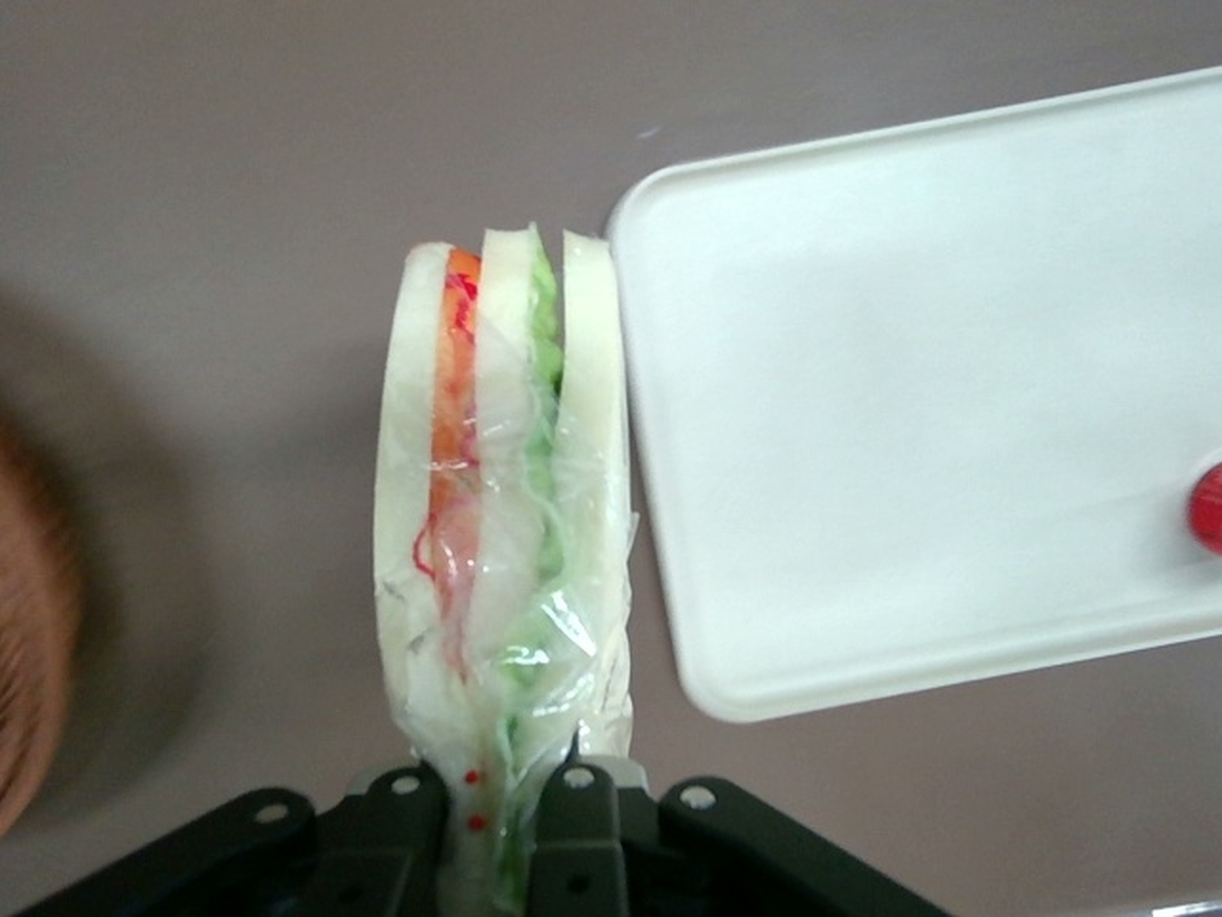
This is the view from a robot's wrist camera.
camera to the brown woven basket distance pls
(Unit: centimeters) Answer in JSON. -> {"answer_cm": 29.6}
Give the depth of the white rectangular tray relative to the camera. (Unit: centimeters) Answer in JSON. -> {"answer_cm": 34.6}
